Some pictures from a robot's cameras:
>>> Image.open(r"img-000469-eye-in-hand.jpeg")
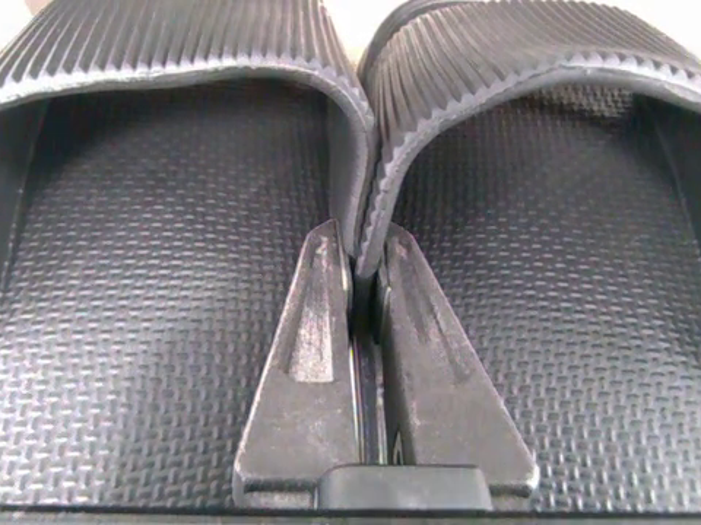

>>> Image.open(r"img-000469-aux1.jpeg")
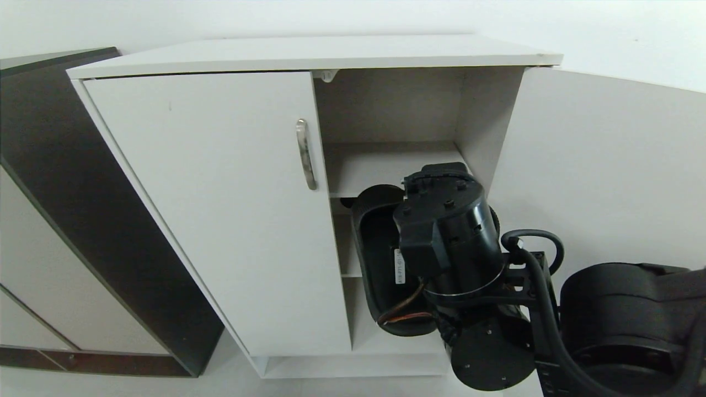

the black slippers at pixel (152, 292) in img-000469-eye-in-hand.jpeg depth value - 6 inches.
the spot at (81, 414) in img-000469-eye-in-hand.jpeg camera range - 5 inches.
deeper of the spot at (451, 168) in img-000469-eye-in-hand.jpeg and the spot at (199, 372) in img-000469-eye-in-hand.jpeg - The spot at (451, 168) in img-000469-eye-in-hand.jpeg.
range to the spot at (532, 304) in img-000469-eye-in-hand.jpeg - 6 inches.
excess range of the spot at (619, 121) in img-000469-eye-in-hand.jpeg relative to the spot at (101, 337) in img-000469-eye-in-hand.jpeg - 2 inches.
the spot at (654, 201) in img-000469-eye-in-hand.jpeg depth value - 7 inches.
